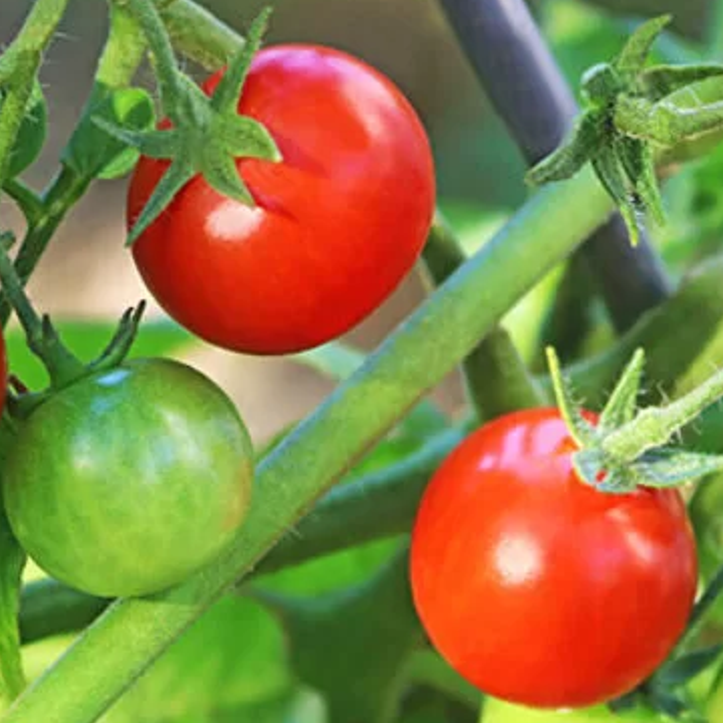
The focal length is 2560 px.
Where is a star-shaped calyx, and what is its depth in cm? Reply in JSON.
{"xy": [201, 135], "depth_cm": 25.2}
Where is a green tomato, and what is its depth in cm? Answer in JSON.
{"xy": [129, 478], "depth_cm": 24.8}
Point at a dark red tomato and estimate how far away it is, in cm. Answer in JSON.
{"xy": [296, 211], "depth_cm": 25.9}
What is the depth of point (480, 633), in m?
0.277
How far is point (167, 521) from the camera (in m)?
0.248
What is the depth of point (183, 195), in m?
0.258
